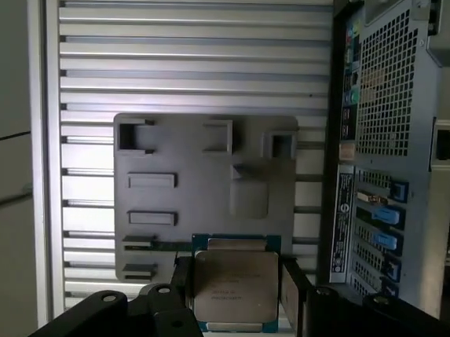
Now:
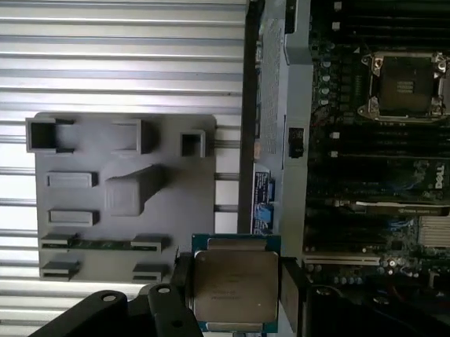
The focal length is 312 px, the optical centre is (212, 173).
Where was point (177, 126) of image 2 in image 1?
[260, 127]
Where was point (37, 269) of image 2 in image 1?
[113, 271]
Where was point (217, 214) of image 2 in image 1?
[296, 215]
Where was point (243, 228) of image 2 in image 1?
[326, 229]
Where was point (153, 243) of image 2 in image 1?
hidden
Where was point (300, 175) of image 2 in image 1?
[446, 177]
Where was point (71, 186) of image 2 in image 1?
[153, 188]
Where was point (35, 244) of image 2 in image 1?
[112, 246]
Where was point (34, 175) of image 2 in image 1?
[112, 176]
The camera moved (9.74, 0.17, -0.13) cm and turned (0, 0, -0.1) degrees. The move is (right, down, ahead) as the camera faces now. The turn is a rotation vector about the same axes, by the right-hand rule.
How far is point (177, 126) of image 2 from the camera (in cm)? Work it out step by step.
In image 1: (260, 127)
Lens distortion: small
Without the rotation = (260, 127) rotated by (0, 0, 0.1) degrees = (260, 127)
Shift in x = 260 - 177 = 83 px
Pixels from centre = 260 - 212 = 48 px
Depth = (focal length * move right - pixels from centre * move ahead) / shift = (312 * 9.74 - 48 * (-0.13)) / 83 = (3038.88 - (-6.24)) / 83 = 3045.12 / 83 = 36.7 cm
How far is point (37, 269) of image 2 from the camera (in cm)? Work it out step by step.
In image 1: (113, 271)
Lens distortion: small
Without the rotation = (113, 271) rotated by (0, 0, 0.1) degrees = (113, 271)
Shift in x = 113 - 37 = 76 px
Pixels from centre = 113 - 212 = -99 px
Depth = (focal length * move right - pixels from centre * move ahead) / shift = (312 * 9.74 - (-99) * (-0.13)) / 76 = (3038.88 - 12.87) / 76 = 3026.01 / 76 = 39.8 cm
